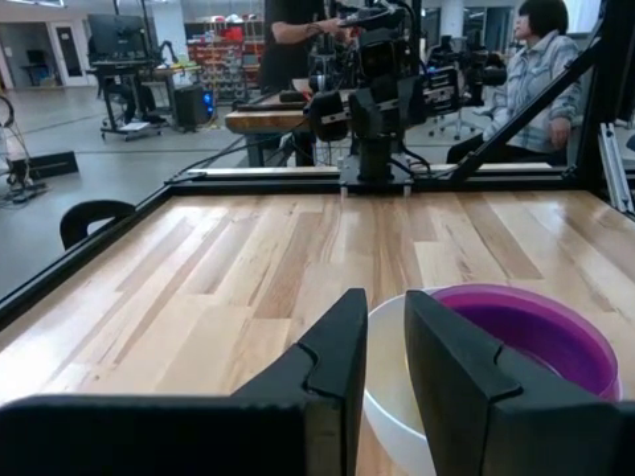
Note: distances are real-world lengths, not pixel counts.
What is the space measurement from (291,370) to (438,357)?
0.028 m

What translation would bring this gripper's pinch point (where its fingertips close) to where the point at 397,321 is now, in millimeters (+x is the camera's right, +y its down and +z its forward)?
(39, 40, 194)

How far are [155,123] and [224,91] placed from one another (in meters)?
0.873

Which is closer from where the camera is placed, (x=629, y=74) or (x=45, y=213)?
(x=629, y=74)

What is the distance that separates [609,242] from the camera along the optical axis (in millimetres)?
541

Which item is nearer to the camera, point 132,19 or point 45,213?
point 45,213

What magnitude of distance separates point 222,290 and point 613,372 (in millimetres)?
381

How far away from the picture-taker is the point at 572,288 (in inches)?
17.51

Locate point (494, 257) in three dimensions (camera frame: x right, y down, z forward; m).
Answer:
(0.223, 0.024, 0.525)

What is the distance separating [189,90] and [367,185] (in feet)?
13.474

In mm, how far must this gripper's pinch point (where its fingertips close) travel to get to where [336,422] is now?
60

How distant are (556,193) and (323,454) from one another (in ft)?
2.681

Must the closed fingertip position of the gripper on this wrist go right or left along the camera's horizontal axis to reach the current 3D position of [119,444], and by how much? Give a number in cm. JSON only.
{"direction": "left", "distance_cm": 3.4}

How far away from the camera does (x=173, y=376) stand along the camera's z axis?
36.5 centimetres

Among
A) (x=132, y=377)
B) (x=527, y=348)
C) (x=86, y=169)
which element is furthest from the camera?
(x=86, y=169)

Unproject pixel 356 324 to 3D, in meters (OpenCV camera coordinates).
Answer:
(0.008, 0.017, 0.083)

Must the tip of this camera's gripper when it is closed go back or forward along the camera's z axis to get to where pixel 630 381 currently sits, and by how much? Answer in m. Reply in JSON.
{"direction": "forward", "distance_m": 0.209}

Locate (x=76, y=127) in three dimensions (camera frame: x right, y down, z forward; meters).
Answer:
(-2.646, -1.216, 4.901)

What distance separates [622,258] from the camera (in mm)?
500

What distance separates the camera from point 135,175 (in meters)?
3.793

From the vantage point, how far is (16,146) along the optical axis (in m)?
4.267

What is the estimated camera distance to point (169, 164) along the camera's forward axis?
13.163 feet

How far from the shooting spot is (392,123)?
561mm

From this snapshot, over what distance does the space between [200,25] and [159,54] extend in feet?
1.744

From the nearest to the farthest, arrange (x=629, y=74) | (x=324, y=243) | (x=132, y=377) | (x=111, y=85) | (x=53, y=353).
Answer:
(x=132, y=377)
(x=53, y=353)
(x=324, y=243)
(x=629, y=74)
(x=111, y=85)

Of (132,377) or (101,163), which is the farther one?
(101,163)

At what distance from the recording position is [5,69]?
4795 mm
